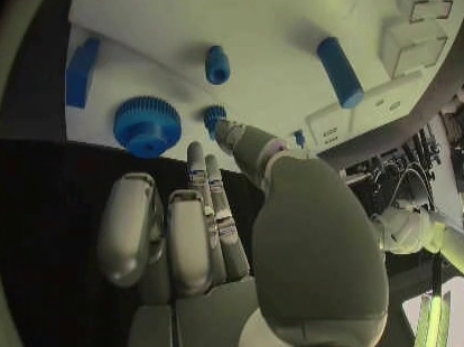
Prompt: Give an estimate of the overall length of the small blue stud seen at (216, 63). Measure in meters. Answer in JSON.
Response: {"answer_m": 0.018}

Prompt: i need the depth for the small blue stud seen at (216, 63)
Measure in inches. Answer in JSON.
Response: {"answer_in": 2.5}

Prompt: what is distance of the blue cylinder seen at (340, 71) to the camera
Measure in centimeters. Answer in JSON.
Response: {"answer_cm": 7.2}

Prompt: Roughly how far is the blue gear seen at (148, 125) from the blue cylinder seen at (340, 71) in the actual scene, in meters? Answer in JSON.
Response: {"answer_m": 0.140}

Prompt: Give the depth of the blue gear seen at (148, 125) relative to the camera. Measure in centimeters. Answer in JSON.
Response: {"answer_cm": 9.7}

